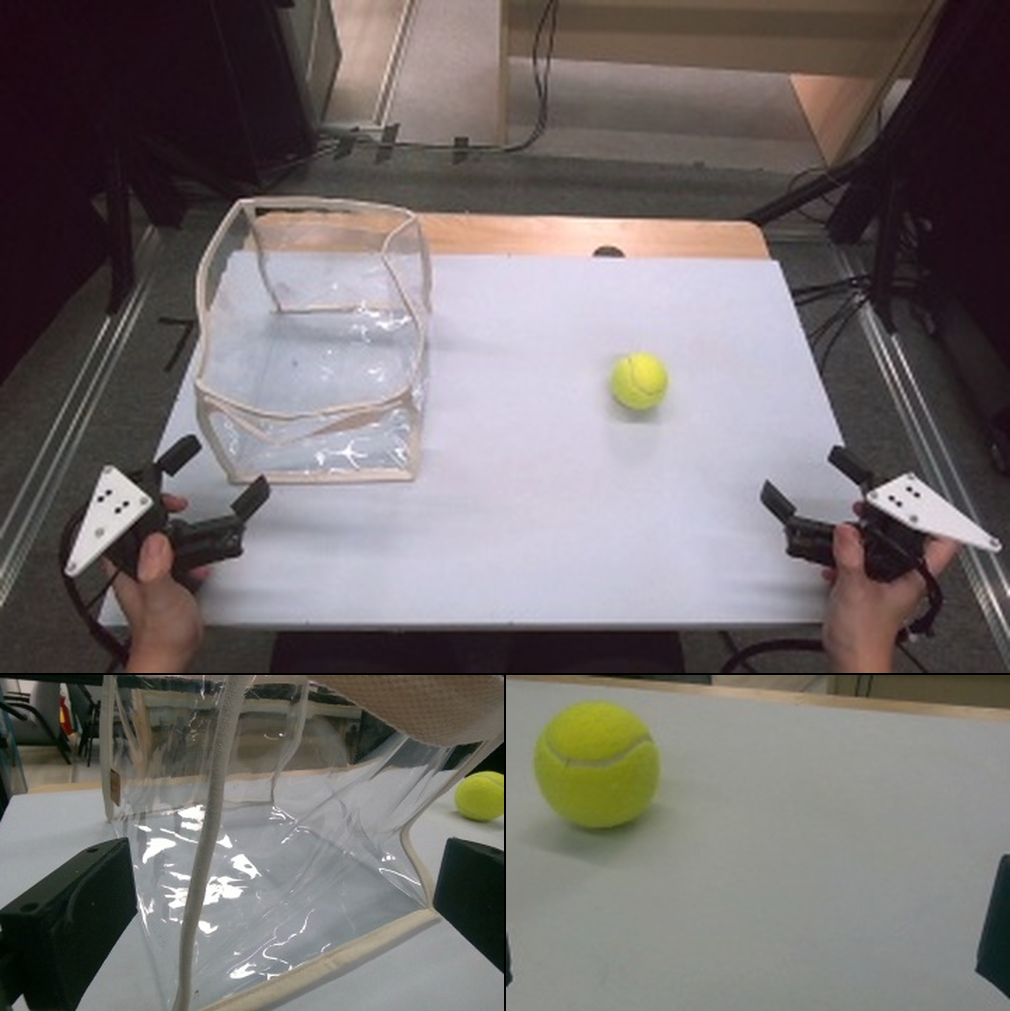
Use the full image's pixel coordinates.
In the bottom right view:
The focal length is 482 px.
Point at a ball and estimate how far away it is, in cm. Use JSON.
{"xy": [597, 764], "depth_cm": 23.1}
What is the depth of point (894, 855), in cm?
23.0
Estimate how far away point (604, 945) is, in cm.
19.7
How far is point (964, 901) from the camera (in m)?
0.201
